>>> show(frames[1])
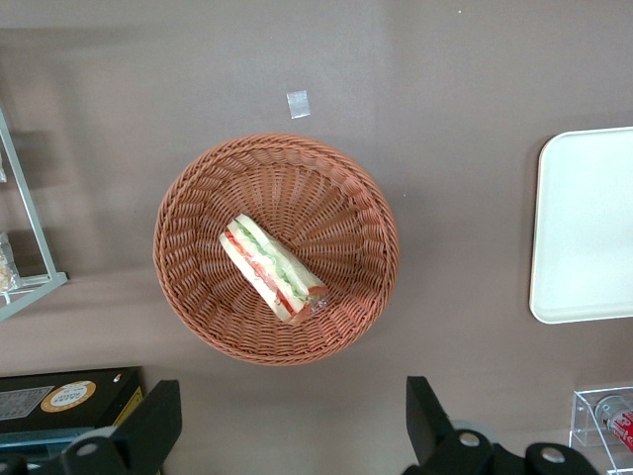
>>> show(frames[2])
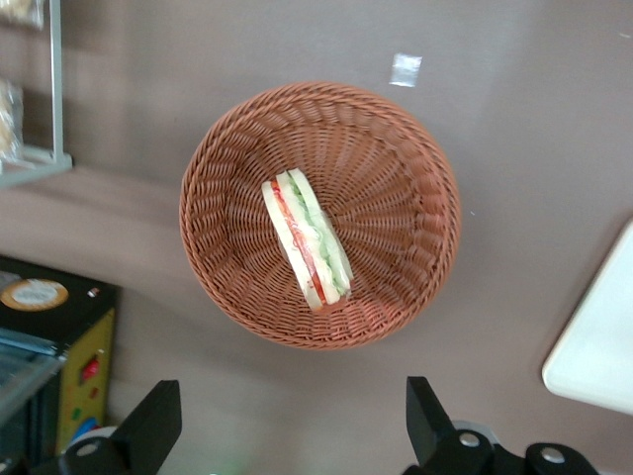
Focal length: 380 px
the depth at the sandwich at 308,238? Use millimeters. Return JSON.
{"answer_mm": 371}

